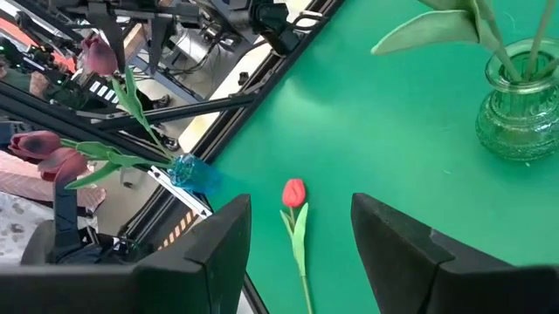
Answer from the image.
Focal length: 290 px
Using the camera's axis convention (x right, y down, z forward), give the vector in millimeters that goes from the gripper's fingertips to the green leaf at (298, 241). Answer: 18, 103, 291
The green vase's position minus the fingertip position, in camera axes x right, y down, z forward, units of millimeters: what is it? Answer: 200, -46, 139
